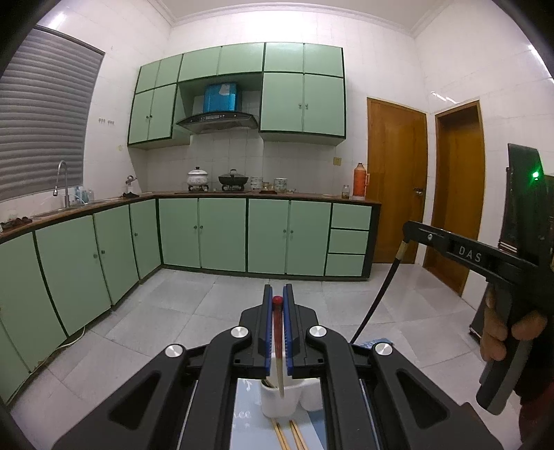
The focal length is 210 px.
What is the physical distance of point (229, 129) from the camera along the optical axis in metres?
2.15

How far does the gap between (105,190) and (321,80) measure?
237.1 centimetres

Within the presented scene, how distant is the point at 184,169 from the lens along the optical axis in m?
2.28

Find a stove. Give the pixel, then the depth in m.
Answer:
(233, 187), 2.070 m

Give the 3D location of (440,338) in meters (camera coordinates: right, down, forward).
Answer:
(1.159, 0.727, 1.039)

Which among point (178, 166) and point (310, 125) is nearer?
point (310, 125)

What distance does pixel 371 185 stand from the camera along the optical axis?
223.1 cm

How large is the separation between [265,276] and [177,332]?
102.1 centimetres

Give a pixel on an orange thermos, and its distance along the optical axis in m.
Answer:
(360, 180), 1.836 m

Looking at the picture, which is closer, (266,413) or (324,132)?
(266,413)

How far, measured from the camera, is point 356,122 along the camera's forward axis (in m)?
2.05

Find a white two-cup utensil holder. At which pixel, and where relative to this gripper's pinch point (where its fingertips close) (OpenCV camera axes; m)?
(277, 403), offset (0.001, 0.239, 0.136)

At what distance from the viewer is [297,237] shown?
187.0cm

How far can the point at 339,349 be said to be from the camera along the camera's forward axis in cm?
6.4

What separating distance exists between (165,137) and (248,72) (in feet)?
3.44

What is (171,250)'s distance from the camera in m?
1.97

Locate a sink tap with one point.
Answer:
(66, 196)

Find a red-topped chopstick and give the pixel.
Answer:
(277, 332)

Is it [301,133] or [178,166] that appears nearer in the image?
[301,133]

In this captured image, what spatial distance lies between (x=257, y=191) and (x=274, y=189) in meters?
0.15

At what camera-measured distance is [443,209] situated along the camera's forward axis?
2070mm

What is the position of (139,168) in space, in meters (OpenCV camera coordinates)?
(-1.699, -0.822, 2.116)
